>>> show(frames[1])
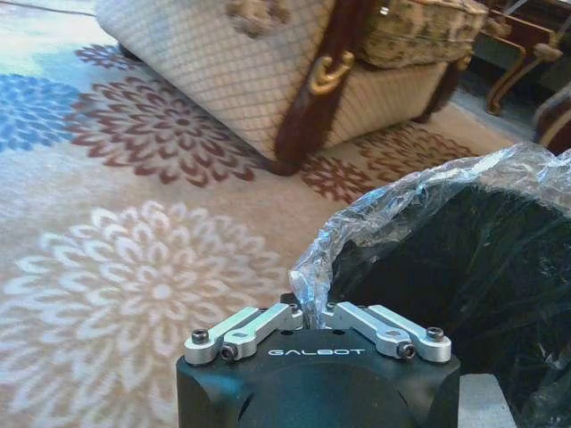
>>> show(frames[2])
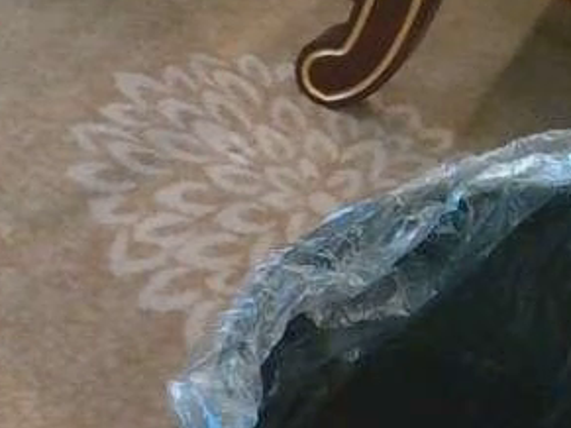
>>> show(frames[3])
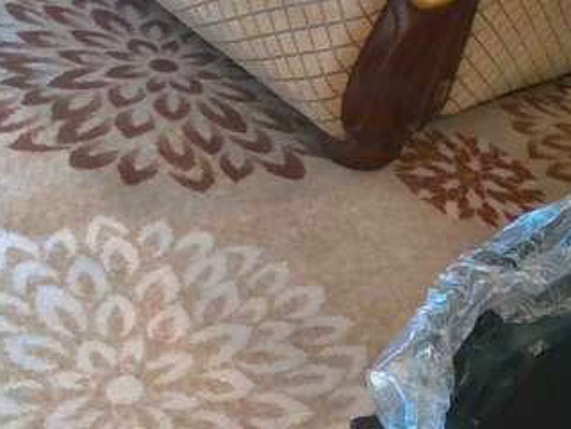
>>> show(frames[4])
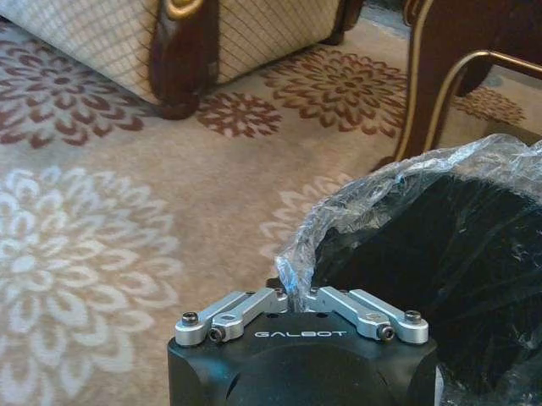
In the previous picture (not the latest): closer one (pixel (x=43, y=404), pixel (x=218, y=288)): pixel (x=43, y=404)
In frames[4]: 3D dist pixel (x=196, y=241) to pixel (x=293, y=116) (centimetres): 48.3
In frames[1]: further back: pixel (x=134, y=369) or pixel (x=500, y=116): pixel (x=500, y=116)
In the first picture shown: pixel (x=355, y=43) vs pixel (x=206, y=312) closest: pixel (x=206, y=312)
